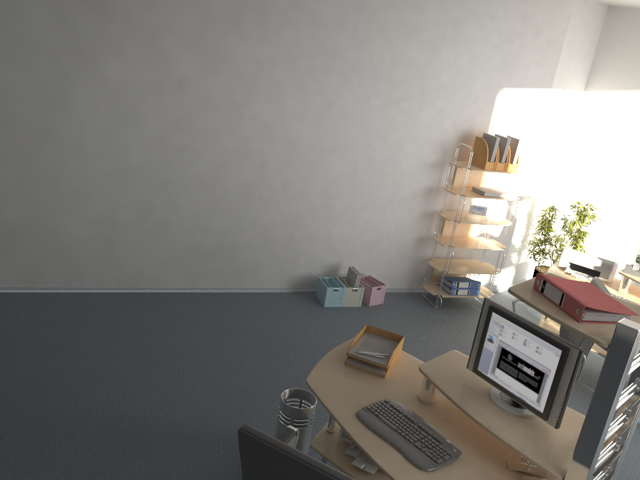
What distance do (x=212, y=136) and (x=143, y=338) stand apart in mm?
1727

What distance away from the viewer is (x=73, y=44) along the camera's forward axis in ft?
15.3

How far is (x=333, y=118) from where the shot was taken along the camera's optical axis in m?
5.55

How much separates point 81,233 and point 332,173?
221 centimetres

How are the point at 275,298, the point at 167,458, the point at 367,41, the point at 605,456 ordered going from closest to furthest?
1. the point at 605,456
2. the point at 167,458
3. the point at 367,41
4. the point at 275,298

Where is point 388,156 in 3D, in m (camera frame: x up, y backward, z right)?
(0.77, -5.85, 0.63)

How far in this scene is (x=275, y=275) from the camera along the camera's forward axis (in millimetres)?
5898

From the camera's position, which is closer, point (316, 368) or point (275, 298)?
point (316, 368)

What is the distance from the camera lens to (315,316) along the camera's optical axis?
5.56 m

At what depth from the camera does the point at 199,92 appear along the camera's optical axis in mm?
5083

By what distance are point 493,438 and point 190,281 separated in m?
3.37

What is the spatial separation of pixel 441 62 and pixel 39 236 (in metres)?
3.74

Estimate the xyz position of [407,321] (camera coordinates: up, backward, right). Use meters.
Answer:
(-0.74, -5.76, 0.79)

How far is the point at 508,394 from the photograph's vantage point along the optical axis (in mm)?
2888

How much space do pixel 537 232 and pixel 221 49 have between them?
3.78 m

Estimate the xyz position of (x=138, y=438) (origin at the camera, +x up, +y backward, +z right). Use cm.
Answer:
(-115, -366, -105)

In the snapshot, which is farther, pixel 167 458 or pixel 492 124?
pixel 492 124

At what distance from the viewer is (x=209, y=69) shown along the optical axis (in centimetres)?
505

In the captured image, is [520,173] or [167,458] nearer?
[167,458]

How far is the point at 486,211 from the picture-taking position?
6.07 m

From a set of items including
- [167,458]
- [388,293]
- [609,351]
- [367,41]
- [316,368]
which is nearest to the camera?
[609,351]

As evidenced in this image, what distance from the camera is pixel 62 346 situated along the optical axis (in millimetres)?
4462

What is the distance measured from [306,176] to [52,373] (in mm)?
2664
